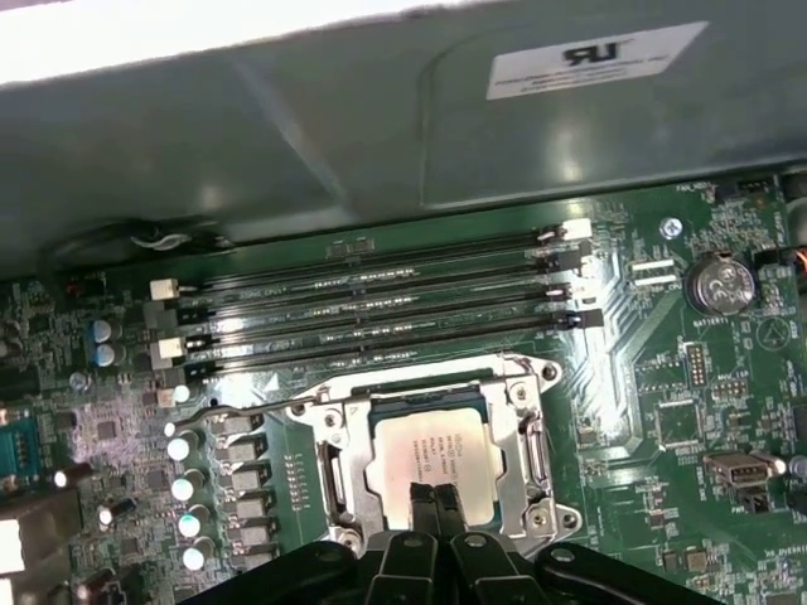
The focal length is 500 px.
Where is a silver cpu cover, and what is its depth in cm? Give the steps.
Pixel: (494, 456)
Edge pixels: (321, 479), (547, 448)
Apparent size = sqrt((547 - 321)^2 + (479 - 448)^2) = 228 px
Actual size ≈ 8.3 cm
Distance = focal length * actual size / apparent size = 500 * 8.3 / 228 = 18.2 cm
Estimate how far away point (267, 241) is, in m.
0.189
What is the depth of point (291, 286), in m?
0.186
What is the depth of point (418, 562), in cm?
9.7
